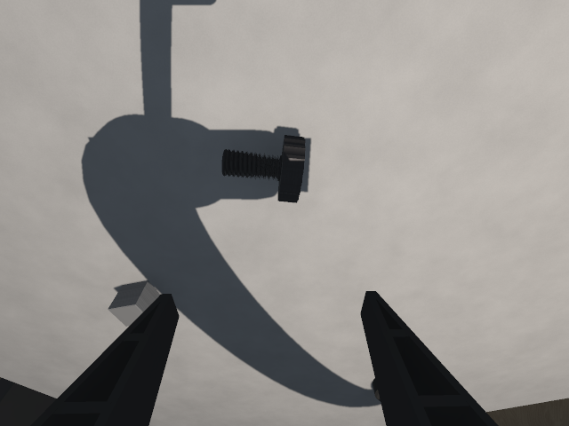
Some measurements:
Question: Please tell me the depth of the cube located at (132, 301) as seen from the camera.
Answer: 291 millimeters

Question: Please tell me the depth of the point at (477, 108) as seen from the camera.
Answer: 198 millimeters

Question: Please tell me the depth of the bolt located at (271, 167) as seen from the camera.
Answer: 195 millimeters

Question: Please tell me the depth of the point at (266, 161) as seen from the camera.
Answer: 196 millimeters

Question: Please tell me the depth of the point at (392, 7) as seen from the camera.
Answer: 164 millimeters

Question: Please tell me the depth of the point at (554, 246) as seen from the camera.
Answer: 276 millimeters

